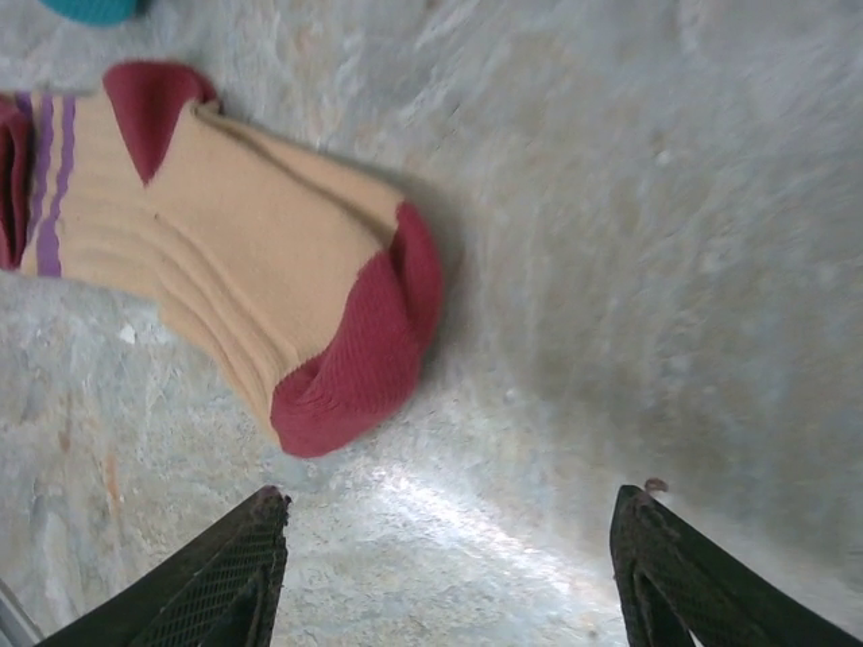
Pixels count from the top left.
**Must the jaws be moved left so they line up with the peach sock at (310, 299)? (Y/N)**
Y

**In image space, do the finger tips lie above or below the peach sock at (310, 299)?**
In the frame, the finger tips are below the peach sock at (310, 299).

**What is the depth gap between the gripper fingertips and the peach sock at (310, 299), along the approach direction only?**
Close to 9.6 cm.

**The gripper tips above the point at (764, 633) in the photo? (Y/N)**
Y.

